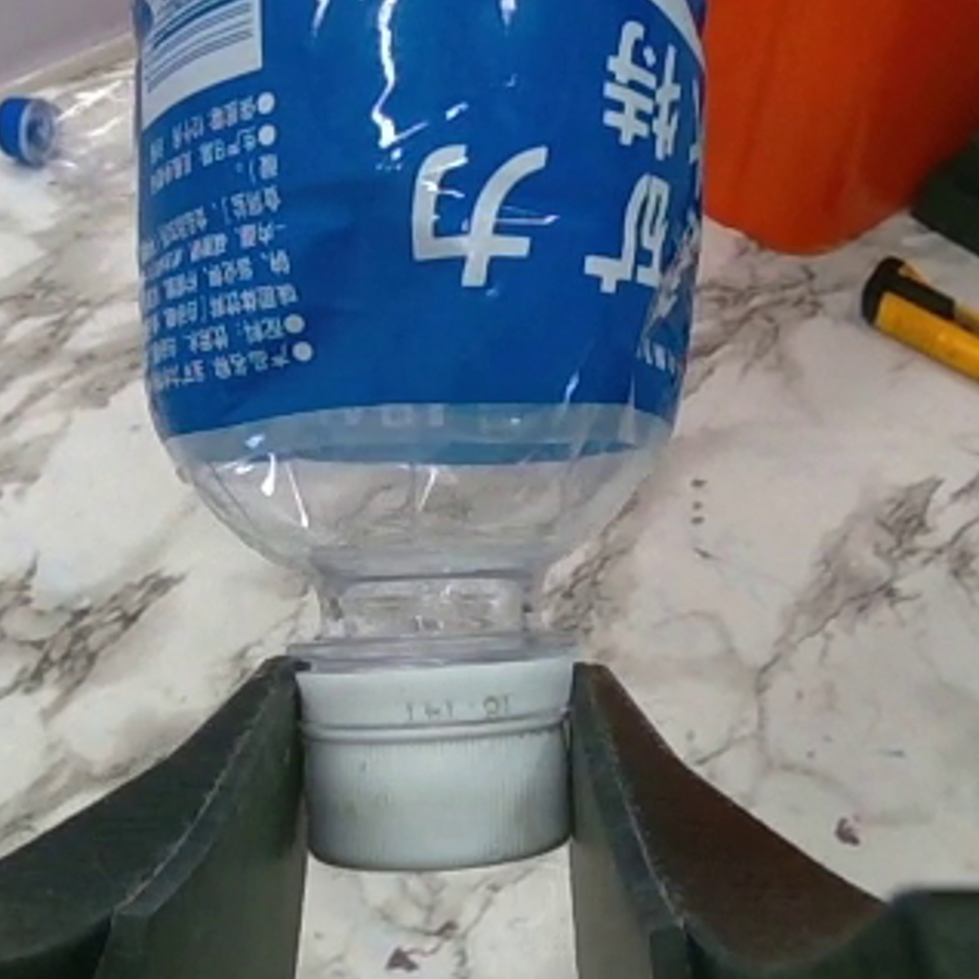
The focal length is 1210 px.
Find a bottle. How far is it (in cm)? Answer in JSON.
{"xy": [420, 1], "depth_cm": 10.8}
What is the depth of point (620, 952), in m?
0.087
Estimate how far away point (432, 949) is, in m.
0.374
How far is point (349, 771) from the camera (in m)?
0.125
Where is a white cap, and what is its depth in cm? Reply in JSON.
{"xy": [435, 761], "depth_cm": 12.4}
